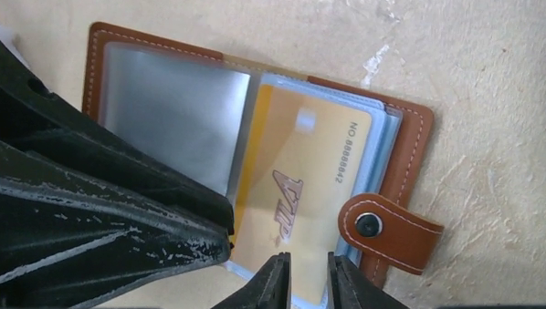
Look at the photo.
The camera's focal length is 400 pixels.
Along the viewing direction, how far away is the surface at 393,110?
14.8 cm.
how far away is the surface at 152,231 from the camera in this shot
13.7 cm.
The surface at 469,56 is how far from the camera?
13.8 cm.
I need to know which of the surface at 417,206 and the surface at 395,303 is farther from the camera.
The surface at 417,206.
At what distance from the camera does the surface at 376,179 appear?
15.0 cm.
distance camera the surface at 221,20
20.7 cm.
